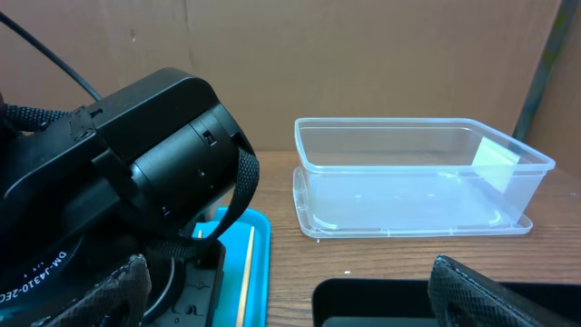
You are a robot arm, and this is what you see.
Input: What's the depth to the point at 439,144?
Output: The camera is 20.6in from the point at 439,144.
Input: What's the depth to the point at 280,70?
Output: The camera is 22.3in from the point at 280,70.
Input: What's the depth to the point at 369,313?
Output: The camera is 11.1in from the point at 369,313.
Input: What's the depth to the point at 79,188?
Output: The camera is 4.8in from the point at 79,188.
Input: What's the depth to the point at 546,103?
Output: The camera is 23.8in from the point at 546,103.
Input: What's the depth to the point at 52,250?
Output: The camera is 4.5in from the point at 52,250.
